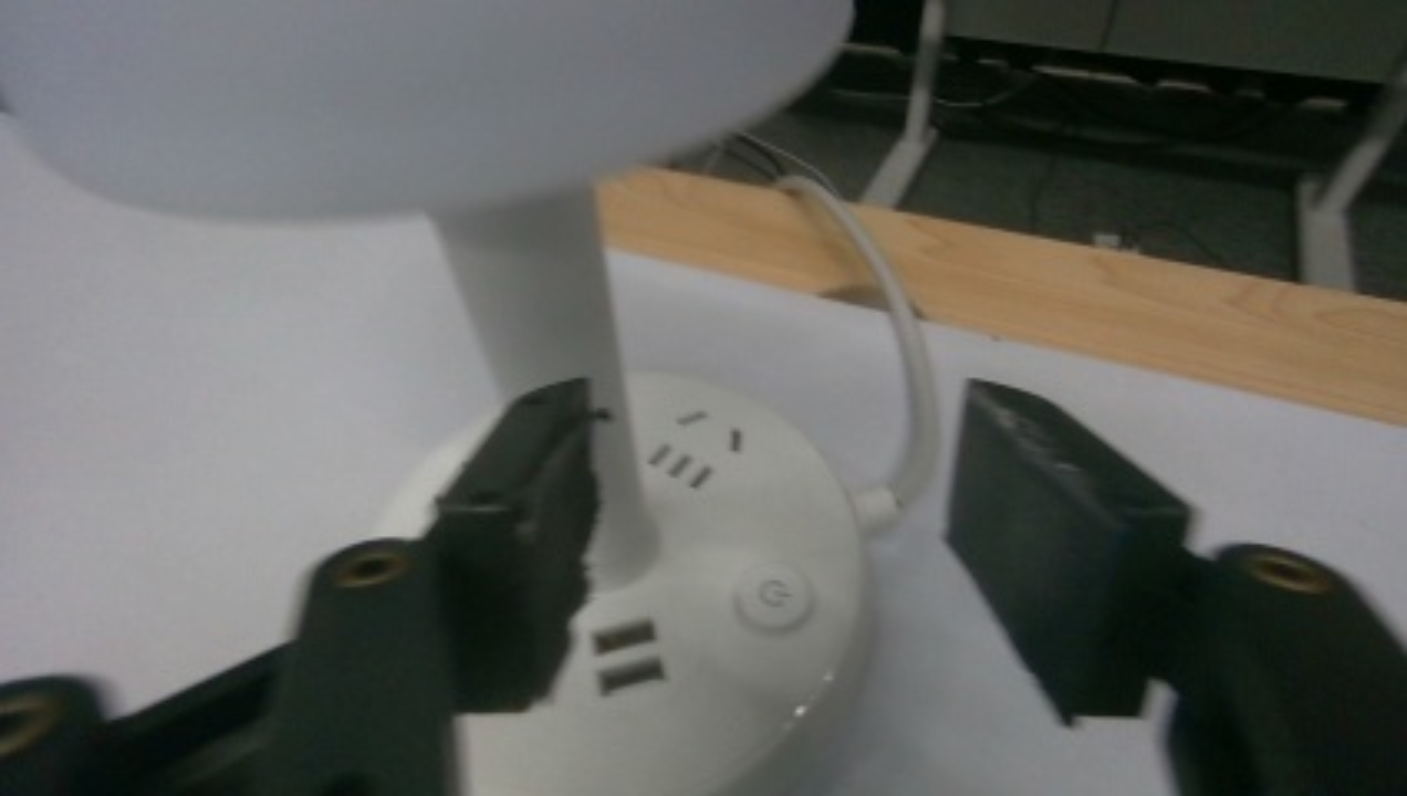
Q1. The power button width?
A1. 0.6 in

Q2. What's the distance to the power button from the camera position?
A2. 6.0 in

Q3. I want to know how far the stem is from the camera.
A3. 4.4 in

